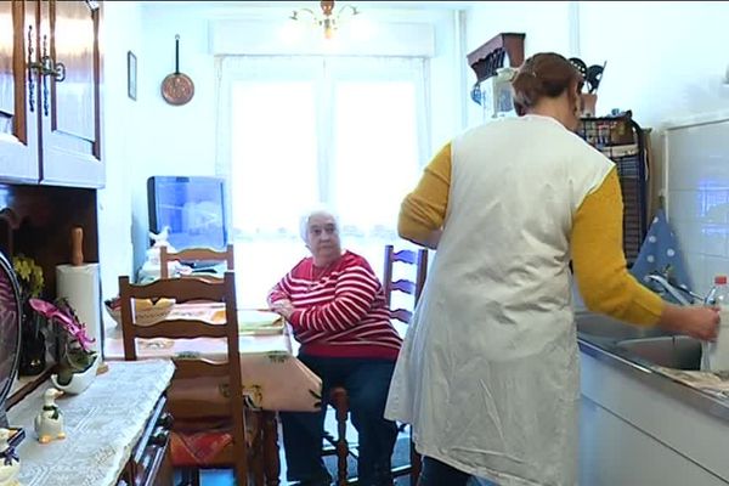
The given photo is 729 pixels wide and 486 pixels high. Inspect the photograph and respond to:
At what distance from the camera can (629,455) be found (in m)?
1.89

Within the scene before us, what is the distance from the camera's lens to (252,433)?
8.52ft

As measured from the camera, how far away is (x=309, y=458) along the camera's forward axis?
297 cm

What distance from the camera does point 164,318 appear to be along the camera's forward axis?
276 centimetres

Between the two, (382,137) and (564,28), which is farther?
(382,137)

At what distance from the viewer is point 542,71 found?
73.4 inches

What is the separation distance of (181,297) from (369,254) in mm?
2707

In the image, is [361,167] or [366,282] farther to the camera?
[361,167]

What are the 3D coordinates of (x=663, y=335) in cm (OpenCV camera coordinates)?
(90, 28, 236)

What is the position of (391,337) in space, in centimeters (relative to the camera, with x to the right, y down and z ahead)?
(10, 35, 290)

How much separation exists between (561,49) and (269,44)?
2.09 m

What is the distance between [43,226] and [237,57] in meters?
3.16

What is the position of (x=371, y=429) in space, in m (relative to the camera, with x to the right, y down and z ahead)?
(0.02, 0.66, 2.78)

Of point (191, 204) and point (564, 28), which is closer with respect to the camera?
point (564, 28)

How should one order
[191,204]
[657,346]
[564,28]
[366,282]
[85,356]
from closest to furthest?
[85,356], [657,346], [366,282], [564,28], [191,204]

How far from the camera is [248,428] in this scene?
8.51 feet

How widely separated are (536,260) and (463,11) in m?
3.72

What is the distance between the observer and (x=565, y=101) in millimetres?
1887

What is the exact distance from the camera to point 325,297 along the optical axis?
9.55ft

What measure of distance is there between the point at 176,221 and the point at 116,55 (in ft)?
3.48

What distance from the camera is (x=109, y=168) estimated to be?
3.66 m

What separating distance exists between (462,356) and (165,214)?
3.09 metres

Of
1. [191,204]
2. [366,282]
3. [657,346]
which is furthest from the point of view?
[191,204]
